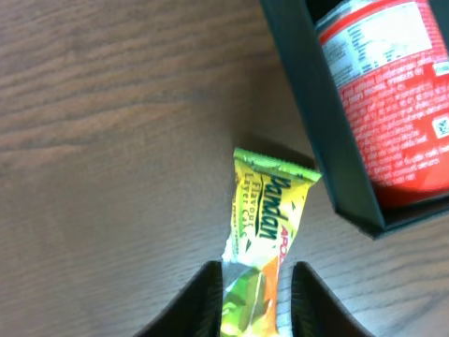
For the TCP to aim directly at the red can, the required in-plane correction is 0.071 m right and 0.032 m up.
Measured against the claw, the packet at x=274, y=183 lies right.
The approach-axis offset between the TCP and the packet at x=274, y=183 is 0.095 m.
